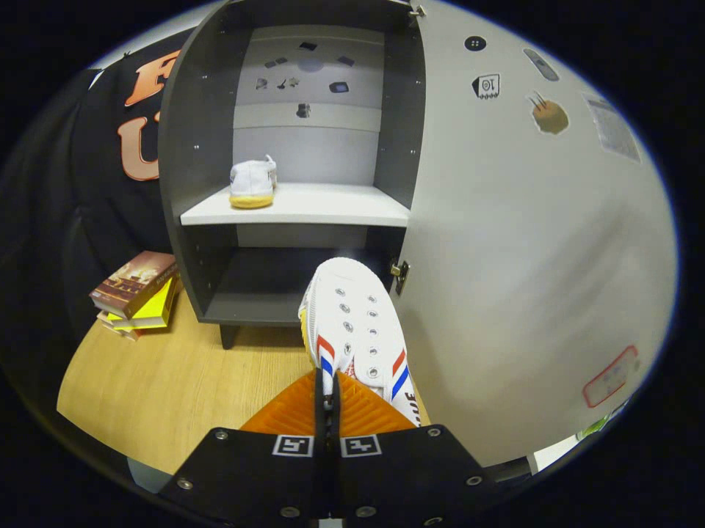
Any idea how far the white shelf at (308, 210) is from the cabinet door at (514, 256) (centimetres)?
25.0 cm
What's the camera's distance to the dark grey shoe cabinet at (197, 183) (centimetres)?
29.7 cm
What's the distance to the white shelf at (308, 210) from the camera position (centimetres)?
30.9 cm
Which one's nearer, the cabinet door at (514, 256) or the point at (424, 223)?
the cabinet door at (514, 256)
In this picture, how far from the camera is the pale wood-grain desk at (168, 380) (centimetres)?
29.2 cm
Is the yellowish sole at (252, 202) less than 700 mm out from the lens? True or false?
true
